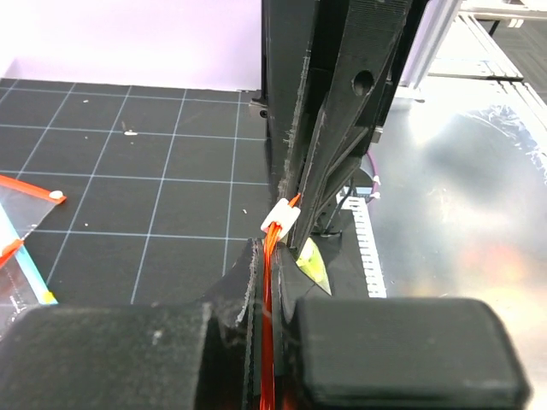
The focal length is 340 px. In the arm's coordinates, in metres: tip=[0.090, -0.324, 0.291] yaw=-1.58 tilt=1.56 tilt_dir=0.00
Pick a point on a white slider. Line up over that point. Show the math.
White slider: at (279, 218)
Where the gripper would land: (266, 247)
Offset right in the picture: about 0.004 m
Offset up in the picture: about 0.003 m
Picture right, in the arm's axes = (cos(yaw), sin(yaw)) = (cos(-1.58), sin(-1.58)) = (-0.009, -1.000)
Picture up, in the arm's axes = (-sin(yaw), cos(yaw)) = (1.000, -0.009)
Move = offset right * picture right + offset up * picture up = 0.004 * (-0.009, -1.000) + 0.003 * (1.000, -0.009) = (0.003, -0.004) m
New position = tip + move = (0.090, -0.324) + (0.003, -0.004) = (0.093, -0.328) m
Distance to move = sqrt(0.003^2 + (-0.004)^2) = 0.005 m
Already lined up (within 0.02 m)? 0.005 < 0.02, so yes
